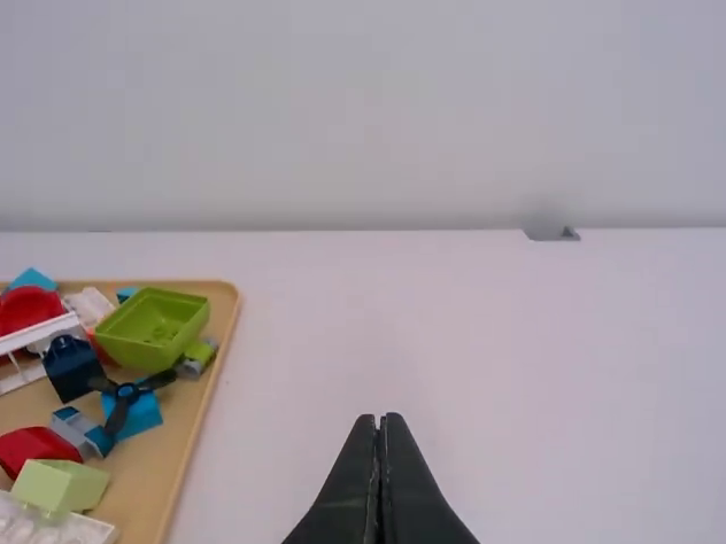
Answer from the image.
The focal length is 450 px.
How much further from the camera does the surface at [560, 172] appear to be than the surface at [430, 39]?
~8.2 cm

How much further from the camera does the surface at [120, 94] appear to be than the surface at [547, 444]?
~20.3 cm

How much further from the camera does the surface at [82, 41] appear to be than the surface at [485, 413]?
~15.1 cm

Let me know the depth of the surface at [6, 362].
~36.2 cm

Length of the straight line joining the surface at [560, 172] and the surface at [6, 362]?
~60.7 cm

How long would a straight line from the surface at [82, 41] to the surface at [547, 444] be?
~58.4 cm

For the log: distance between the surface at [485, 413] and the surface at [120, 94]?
~50.7 cm

